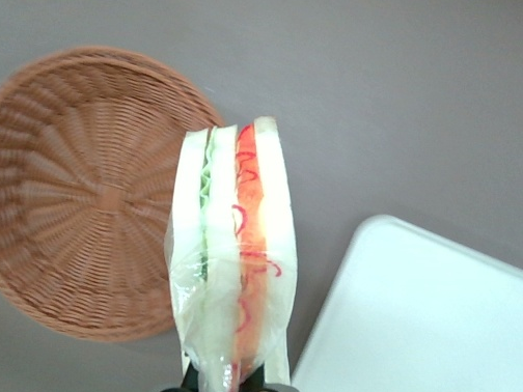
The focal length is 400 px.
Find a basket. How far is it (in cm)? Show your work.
Location: (73, 190)
Edge pixels: (47, 324), (115, 49)
Size in the image = sqrt((115 - 47)**2 + (324 - 49)**2) = 283 px
Actual size ~ 28.5 cm
Depth = focal length * actual size / size in the image = 400 * 28.5 / 283 = 40.3 cm
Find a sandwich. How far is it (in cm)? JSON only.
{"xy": [232, 263], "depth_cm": 15.0}
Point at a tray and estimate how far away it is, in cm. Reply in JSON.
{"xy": [466, 357], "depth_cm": 45.4}
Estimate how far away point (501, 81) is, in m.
0.424
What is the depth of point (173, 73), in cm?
37.9
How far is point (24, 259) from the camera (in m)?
0.442
